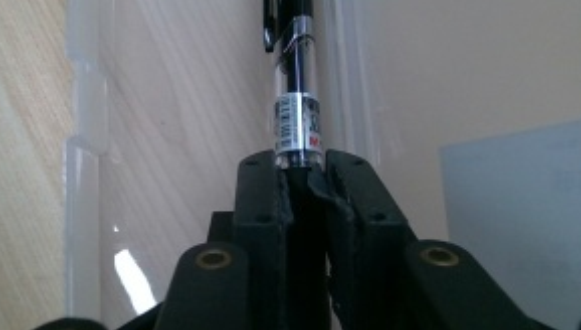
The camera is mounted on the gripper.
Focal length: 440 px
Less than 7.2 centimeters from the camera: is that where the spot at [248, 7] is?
No.
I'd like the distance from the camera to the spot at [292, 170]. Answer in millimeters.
92 millimeters.
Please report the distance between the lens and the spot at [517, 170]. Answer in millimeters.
139 millimeters.
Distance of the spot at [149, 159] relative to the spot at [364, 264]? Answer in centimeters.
7.7 centimeters.
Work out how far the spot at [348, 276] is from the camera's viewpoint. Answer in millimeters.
77 millimeters.
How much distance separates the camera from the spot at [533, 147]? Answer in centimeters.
14.1 centimeters.
